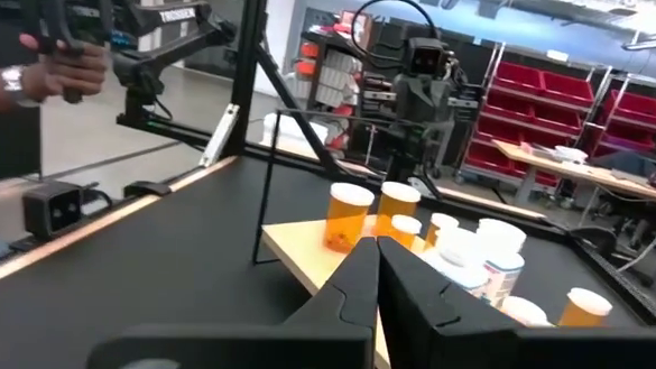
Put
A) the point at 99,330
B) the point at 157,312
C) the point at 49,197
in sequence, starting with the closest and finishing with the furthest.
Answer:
the point at 99,330
the point at 157,312
the point at 49,197

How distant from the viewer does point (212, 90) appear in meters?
5.036

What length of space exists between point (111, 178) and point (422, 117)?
275.0 centimetres

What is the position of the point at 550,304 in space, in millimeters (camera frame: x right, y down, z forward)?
(299, 162, 474)

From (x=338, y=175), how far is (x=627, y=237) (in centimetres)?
363.5

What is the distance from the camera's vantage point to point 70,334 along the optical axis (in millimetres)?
284

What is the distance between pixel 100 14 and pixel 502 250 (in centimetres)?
51.8

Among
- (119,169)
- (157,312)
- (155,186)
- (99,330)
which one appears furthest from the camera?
(119,169)

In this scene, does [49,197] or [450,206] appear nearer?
[49,197]

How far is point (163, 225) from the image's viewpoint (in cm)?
46.4

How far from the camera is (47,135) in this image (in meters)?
3.170

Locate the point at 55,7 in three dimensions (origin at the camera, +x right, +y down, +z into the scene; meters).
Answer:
(-0.307, -0.200, 0.418)

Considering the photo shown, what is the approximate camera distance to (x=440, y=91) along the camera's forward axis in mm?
511

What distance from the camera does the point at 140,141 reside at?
11.688 ft

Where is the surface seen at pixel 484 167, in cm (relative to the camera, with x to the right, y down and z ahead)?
(198.7, -21.2, 451.7)

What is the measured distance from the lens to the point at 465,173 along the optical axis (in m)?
4.641

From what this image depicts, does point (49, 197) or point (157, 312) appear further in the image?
point (49, 197)

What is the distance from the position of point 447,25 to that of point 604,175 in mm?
2845

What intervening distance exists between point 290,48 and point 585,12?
140.49 inches

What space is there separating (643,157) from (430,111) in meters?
3.347

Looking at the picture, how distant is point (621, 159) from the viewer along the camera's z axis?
9.300ft

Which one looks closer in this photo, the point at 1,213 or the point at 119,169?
the point at 1,213

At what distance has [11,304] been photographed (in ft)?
0.985
